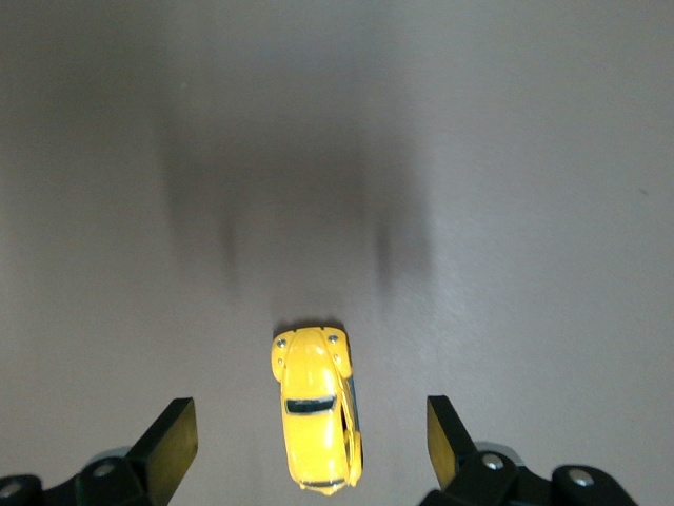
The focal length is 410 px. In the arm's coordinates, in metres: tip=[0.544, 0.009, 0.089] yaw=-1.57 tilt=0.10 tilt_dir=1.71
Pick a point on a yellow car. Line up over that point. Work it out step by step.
Yellow car: pixel (310, 355)
Spot straight below the gripper: (330, 348)
Offset right in the image ≈ -0.011 m
Offset up in the image ≈ -0.002 m
Image right, in the arm's axes = (cos(yaw), sin(yaw)) = (cos(-1.57), sin(-1.57)) = (0.001, -1.000)
Image up, in the arm's axes = (-sin(yaw), cos(yaw)) = (1.000, 0.001)
Move = offset right * image right + offset up * image up = -0.011 * (0.001, -1.000) + (-0.002) * (1.000, 0.001) = (-0.002, 0.011) m
Goal = tip + move = (0.544, 0.009) + (-0.002, 0.011) = (0.542, 0.020) m
Length of the move = sqrt((-0.002)^2 + 0.011^2) = 0.011 m
Already lined up (within 0.02 m)? 0.011 < 0.02, so yes
